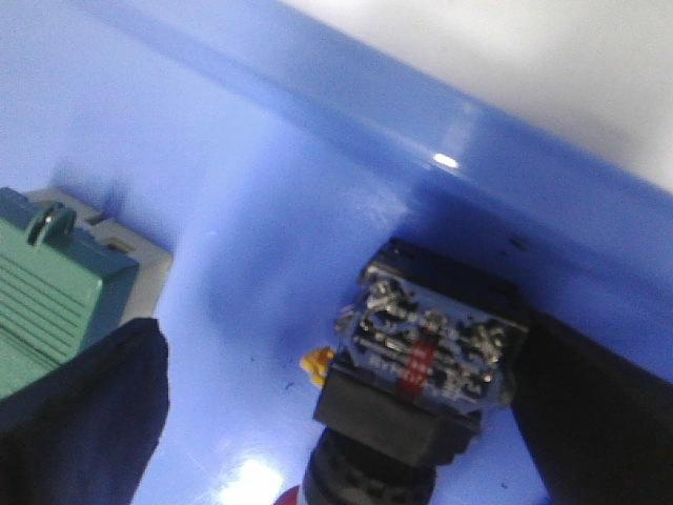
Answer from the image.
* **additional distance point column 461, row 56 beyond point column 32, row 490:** 1.5 in.
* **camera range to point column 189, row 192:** 4.9 in.
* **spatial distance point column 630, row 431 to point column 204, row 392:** 3.9 in.
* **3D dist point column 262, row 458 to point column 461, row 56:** 4.2 in.
